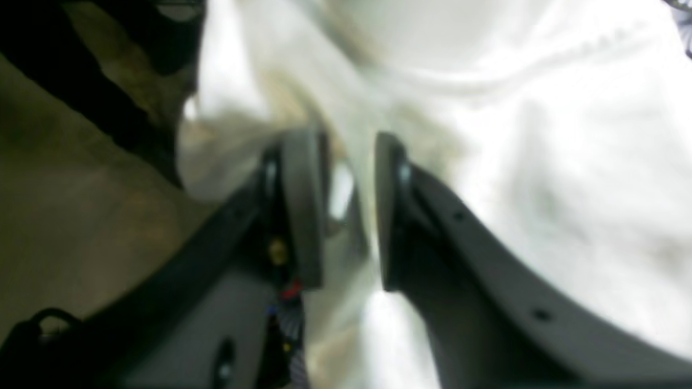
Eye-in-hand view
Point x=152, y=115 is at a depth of 109.5 cm.
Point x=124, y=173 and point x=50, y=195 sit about 24.9 cm from each other.
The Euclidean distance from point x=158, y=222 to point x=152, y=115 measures 31.8 cm.
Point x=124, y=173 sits 109.0 cm from the camera.
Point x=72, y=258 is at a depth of 105.6 cm.
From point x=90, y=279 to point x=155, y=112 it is 49.5 cm.
